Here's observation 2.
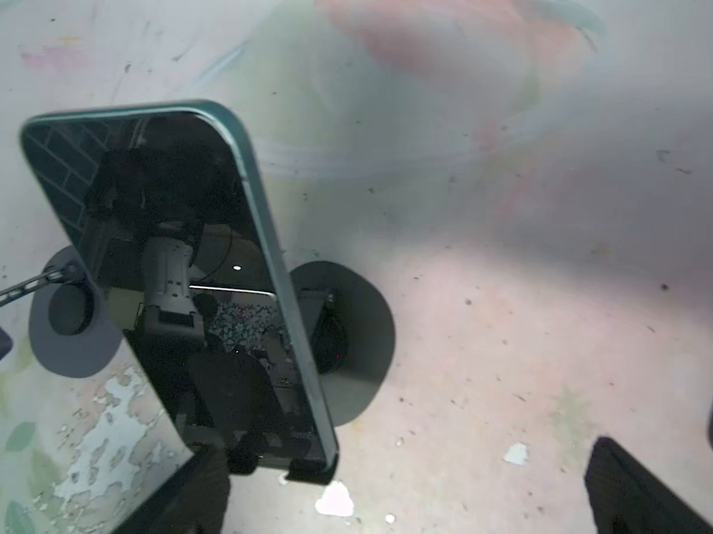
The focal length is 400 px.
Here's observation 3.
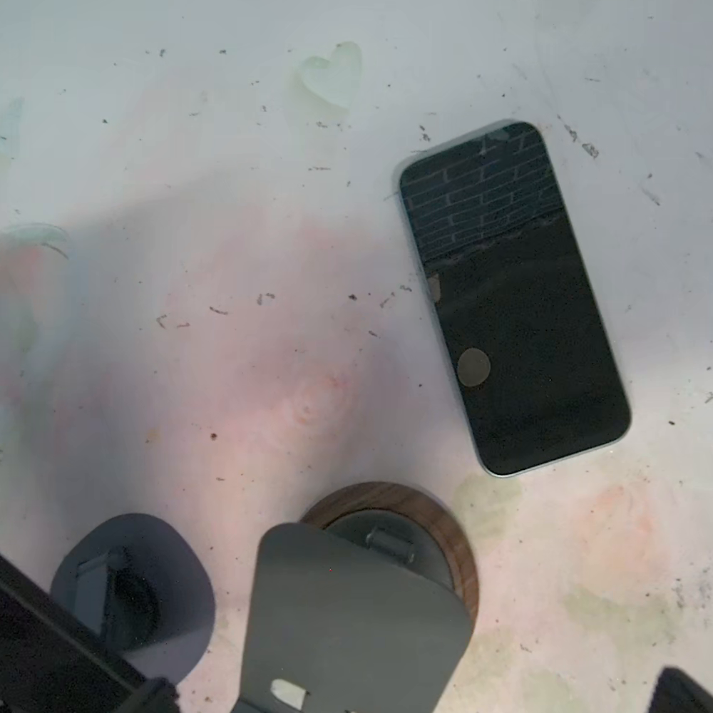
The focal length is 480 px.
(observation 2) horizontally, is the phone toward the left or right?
Left

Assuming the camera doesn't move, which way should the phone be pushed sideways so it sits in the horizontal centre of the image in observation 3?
Left

